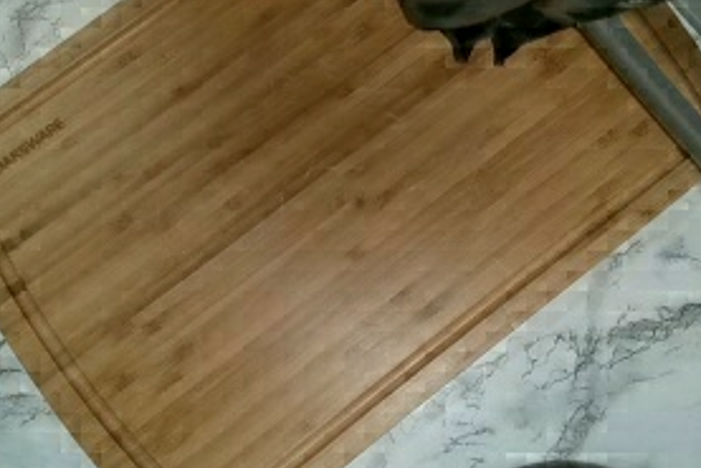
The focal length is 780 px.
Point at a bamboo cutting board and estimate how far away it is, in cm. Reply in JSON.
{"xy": [304, 216], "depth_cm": 45.0}
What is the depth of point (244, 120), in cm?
45.9
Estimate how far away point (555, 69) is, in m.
0.461
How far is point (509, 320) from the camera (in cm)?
44.0
